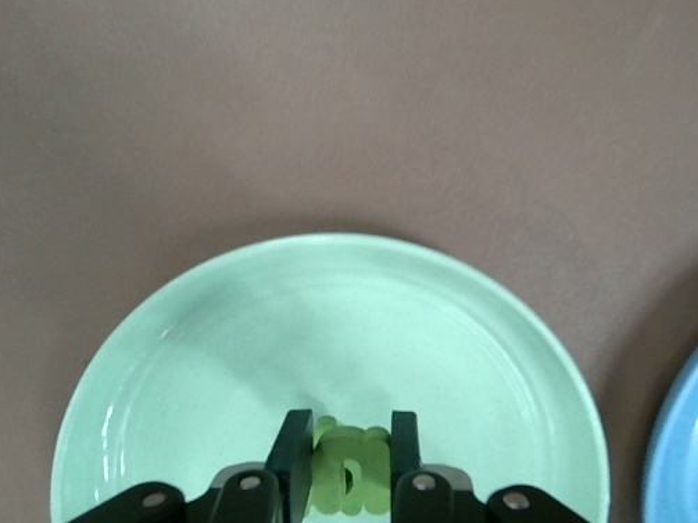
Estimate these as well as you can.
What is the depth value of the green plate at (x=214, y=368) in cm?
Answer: ~20.7 centimetres
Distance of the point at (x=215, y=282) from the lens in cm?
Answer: ~18.8 centimetres
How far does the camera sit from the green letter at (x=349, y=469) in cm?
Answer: ~15.5 centimetres
